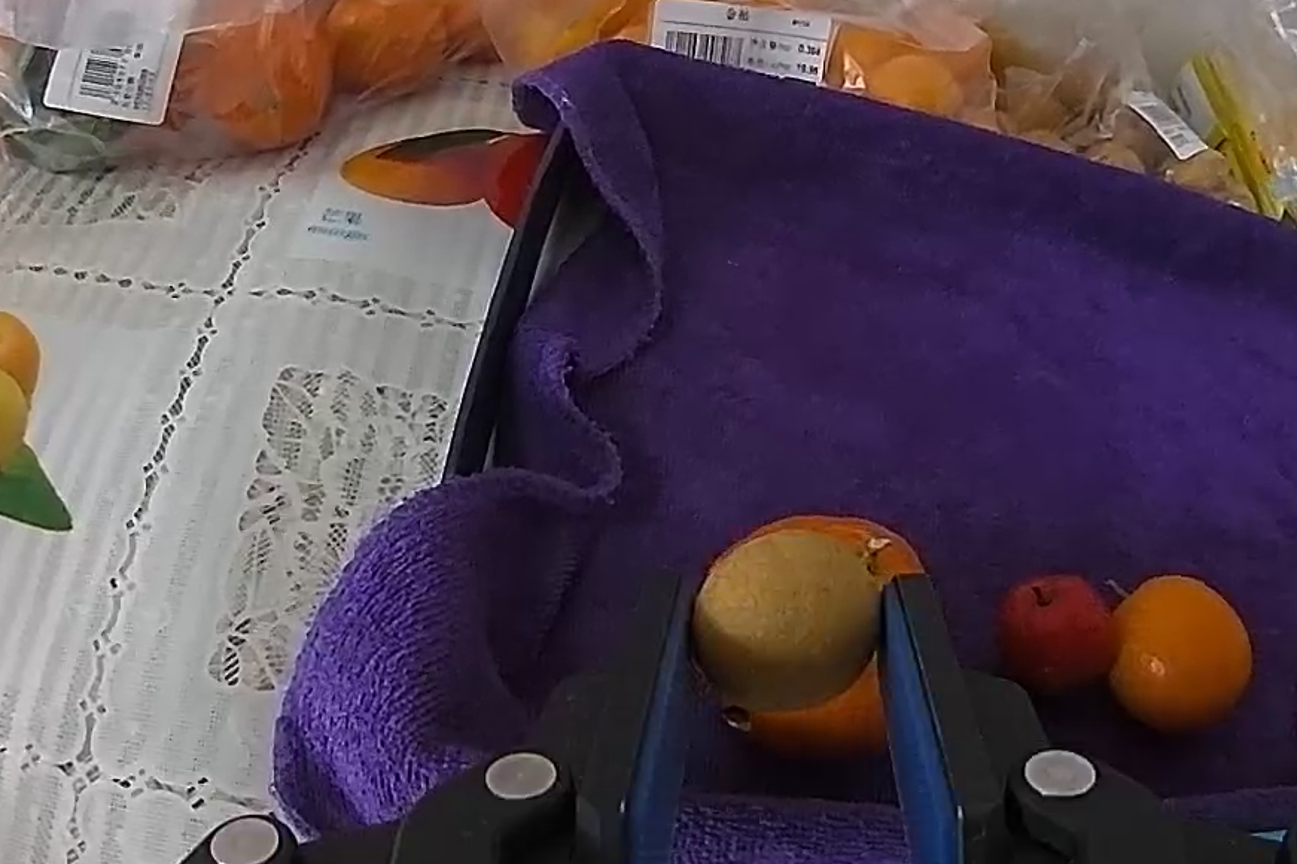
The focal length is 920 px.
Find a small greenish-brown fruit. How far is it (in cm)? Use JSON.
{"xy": [786, 614], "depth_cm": 10.8}
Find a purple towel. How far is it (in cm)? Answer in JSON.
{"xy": [1026, 359], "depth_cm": 25.1}
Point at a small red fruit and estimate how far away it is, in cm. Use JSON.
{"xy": [1060, 635], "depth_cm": 16.9}
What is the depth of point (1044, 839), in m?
0.071
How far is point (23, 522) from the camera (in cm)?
14.1
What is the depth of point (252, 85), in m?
0.214
